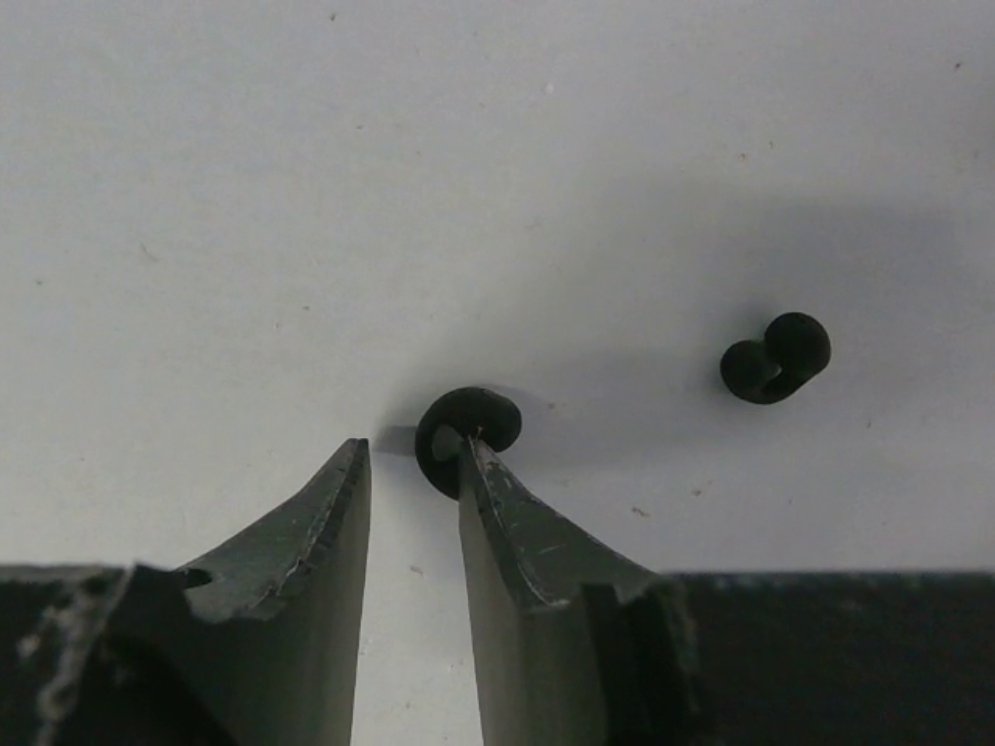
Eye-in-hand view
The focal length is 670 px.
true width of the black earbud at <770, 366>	16 mm.
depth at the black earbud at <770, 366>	170 mm.
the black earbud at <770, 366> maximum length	27 mm.
